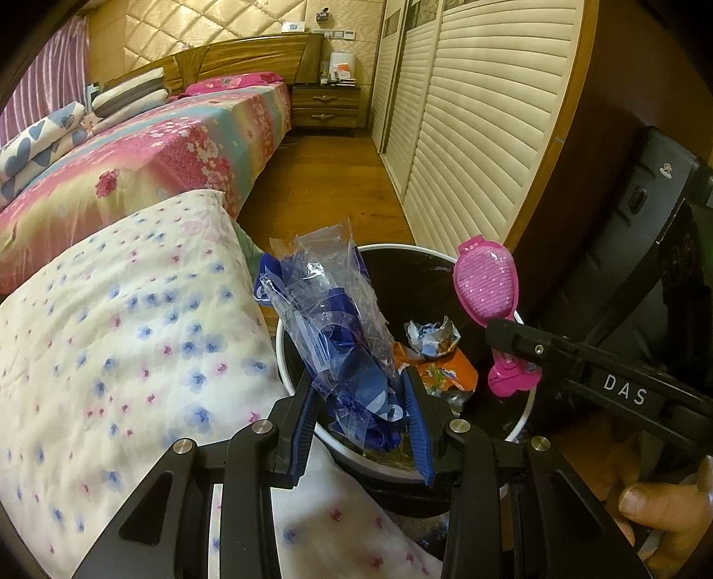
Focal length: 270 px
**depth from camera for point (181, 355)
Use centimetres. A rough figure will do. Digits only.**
14

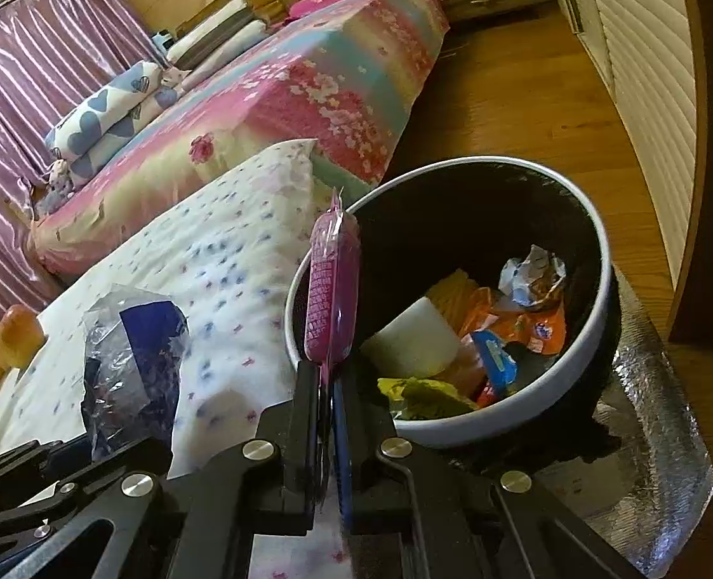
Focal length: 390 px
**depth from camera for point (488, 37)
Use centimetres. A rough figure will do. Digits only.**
150

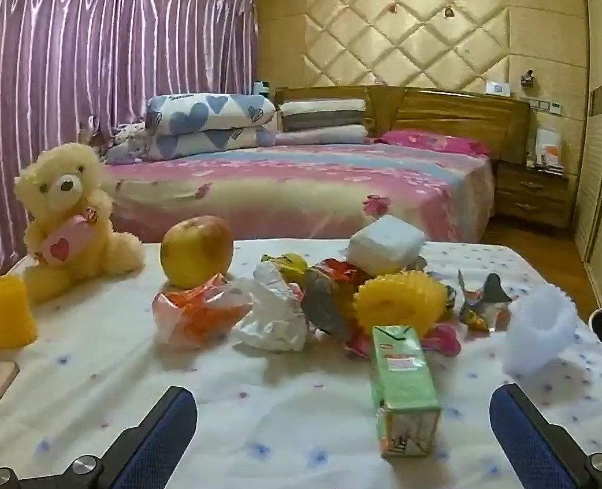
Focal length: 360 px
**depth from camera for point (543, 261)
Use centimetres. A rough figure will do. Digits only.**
163

